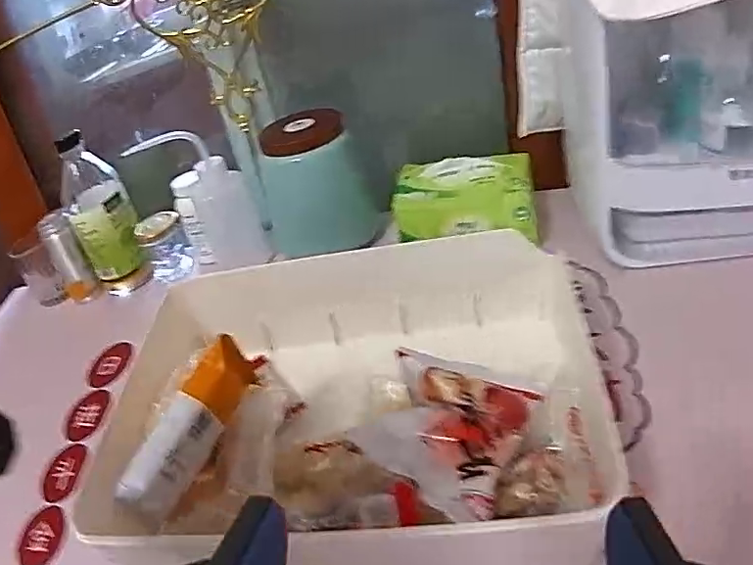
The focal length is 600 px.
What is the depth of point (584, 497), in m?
0.29
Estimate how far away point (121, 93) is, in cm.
55.9
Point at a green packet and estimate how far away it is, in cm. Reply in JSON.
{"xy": [456, 194], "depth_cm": 53.0}
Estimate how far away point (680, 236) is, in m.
0.48
